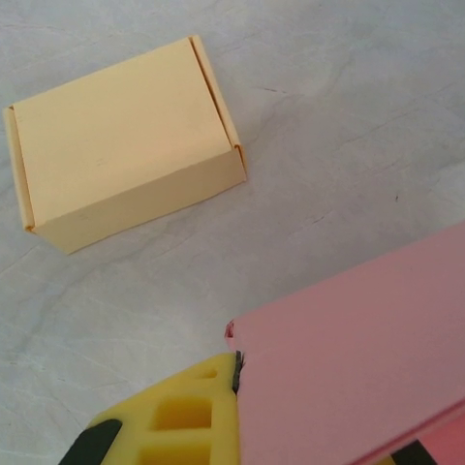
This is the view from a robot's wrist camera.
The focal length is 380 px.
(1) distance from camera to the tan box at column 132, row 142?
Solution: Approximately 25.6 cm.
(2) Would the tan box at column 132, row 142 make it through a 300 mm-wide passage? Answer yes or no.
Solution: Yes.
